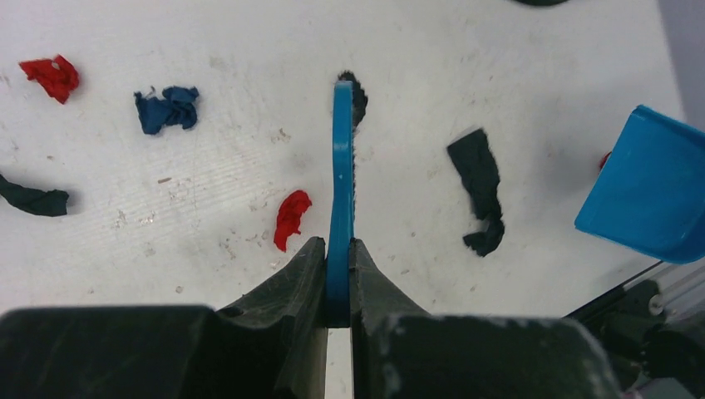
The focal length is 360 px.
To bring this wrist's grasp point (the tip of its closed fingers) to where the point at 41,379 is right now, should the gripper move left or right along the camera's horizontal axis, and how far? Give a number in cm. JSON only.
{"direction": "left", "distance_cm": 2.1}

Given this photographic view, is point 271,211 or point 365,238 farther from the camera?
point 365,238

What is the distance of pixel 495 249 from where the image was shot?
0.427 metres

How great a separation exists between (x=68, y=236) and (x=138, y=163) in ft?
0.301

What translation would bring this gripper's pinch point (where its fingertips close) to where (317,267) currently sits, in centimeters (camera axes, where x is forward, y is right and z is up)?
(-4.4, -0.5, -0.2)

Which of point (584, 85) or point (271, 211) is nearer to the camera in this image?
point (271, 211)

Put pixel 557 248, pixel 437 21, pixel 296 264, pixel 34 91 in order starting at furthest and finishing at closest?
pixel 557 248
pixel 437 21
pixel 34 91
pixel 296 264

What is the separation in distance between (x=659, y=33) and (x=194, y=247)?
2.299 feet

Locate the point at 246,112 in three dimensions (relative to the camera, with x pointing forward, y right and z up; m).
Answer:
(0.373, -0.108, 0.095)

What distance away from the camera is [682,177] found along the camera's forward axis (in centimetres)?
34.1

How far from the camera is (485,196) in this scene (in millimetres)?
434

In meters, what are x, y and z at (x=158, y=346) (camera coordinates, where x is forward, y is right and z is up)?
(0.031, -0.017, -0.012)

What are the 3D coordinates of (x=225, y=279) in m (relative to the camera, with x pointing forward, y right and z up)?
(0.372, -0.129, -0.078)

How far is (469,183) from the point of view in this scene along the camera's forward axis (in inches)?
17.16

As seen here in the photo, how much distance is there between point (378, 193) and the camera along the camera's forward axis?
414 mm

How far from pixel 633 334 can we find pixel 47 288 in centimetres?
66.1

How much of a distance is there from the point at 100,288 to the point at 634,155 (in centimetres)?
53.4

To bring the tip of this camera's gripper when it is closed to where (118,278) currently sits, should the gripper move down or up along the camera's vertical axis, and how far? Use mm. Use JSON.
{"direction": "down", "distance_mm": 55}

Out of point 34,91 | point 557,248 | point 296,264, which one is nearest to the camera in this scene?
point 296,264

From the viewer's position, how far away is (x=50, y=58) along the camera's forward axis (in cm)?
32.4

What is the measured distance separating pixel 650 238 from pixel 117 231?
515 mm

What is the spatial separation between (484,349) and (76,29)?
43.6 cm

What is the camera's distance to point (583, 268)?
498 millimetres

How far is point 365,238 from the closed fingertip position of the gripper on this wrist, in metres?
0.264

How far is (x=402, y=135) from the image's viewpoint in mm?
420

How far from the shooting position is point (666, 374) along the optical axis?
418mm
